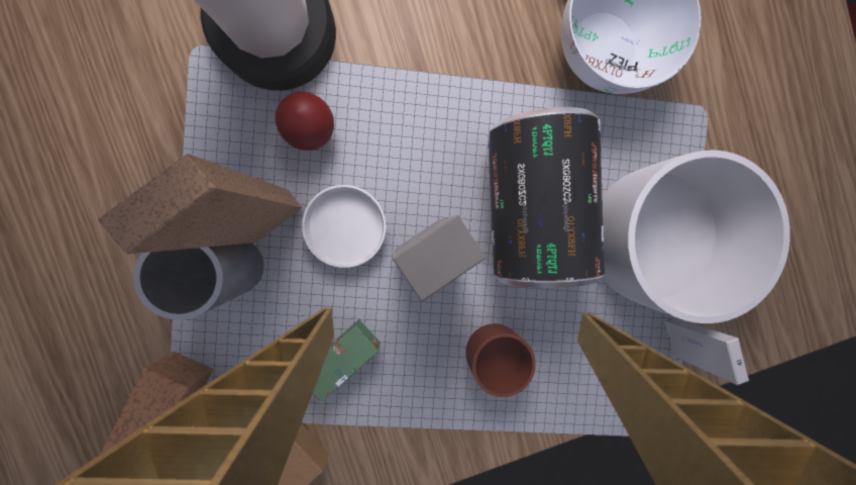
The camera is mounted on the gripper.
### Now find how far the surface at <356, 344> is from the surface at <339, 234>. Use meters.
about 0.08 metres

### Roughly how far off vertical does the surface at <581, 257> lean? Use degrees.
about 78 deg

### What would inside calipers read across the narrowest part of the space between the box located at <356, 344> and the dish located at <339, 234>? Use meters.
about 0.04 metres

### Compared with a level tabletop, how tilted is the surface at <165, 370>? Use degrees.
about 90 deg

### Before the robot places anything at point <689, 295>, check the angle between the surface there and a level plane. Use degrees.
about 85 deg

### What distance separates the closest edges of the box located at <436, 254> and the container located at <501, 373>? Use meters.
about 0.06 metres

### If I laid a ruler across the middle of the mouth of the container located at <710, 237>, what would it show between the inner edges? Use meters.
about 0.11 metres

